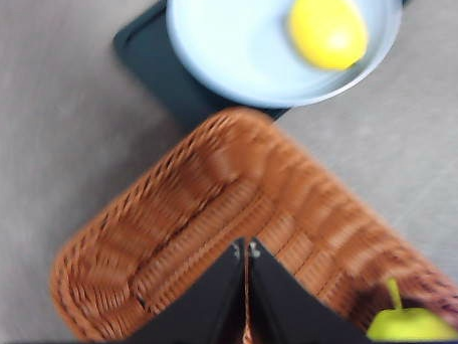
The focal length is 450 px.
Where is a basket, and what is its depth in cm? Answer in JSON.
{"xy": [220, 211], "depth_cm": 37.5}
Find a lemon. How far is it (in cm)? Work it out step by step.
Location: (326, 29)
Endpoints: (293, 46), (359, 13)
Span in pixels = sqrt((359 - 293)^2 + (46 - 13)^2) = 74 px
Real span ≈ 6.0 cm
Depth = focal length * real span / span in pixels = 450 * 6.0 / 74 = 36.5 cm
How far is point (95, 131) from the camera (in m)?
0.413
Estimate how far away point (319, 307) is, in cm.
9.1
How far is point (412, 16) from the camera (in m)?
0.437
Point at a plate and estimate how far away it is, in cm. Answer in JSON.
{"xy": [230, 1], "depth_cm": 44.3}
